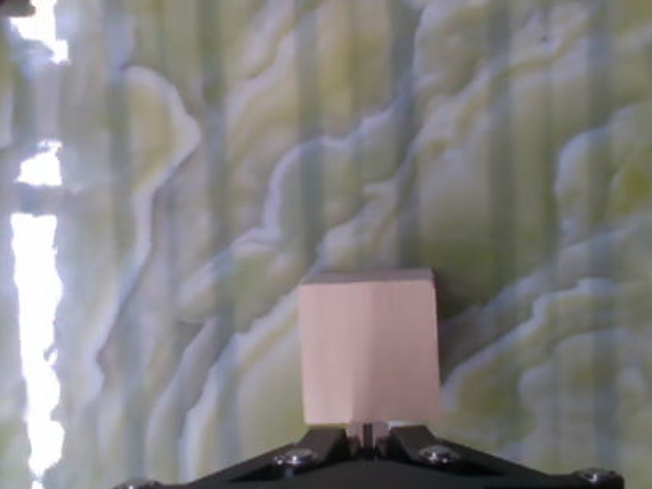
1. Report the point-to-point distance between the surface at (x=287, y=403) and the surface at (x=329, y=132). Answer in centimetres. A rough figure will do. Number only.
12
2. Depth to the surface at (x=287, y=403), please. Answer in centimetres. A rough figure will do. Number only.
31
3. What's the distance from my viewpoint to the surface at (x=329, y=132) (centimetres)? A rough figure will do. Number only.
30
